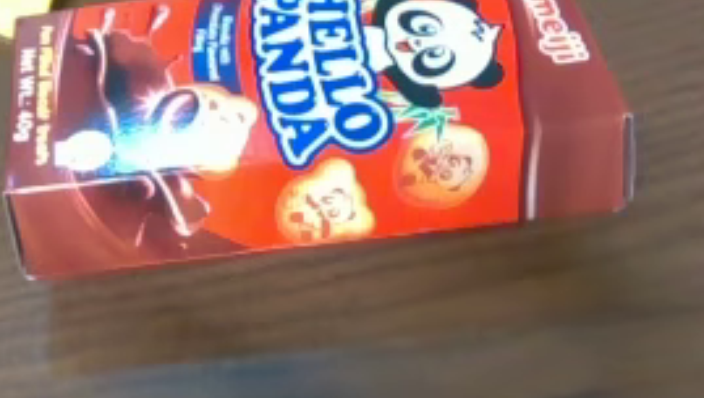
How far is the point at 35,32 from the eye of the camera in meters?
0.20

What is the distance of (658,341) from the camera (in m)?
0.21

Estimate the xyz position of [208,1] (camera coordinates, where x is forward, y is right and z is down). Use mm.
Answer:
(214, -37, -50)

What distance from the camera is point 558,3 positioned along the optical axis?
0.711 feet

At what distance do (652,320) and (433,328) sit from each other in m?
0.05

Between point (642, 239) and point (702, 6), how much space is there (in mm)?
86

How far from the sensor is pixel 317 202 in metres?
0.19

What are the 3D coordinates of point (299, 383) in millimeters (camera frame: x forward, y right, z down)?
(203, -13, 44)

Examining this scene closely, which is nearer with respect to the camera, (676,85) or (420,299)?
(420,299)

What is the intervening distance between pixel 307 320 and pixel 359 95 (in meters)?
0.06

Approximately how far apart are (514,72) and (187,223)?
0.08 m

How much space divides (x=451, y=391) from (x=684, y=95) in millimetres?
111

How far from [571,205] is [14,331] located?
13.8 centimetres

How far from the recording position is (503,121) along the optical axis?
7.72 inches

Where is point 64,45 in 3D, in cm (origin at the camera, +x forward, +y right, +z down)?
(20.3, -7.2, -3.8)

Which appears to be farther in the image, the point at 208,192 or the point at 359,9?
the point at 359,9

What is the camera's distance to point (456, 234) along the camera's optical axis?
0.746 feet

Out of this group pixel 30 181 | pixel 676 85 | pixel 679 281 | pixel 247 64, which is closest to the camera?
pixel 30 181

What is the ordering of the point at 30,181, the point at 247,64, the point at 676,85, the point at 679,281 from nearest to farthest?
the point at 30,181 < the point at 247,64 < the point at 679,281 < the point at 676,85

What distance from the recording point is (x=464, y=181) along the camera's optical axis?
19.8cm

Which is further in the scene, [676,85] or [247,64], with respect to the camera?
[676,85]

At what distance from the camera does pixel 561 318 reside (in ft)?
0.71

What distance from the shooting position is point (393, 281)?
0.719ft
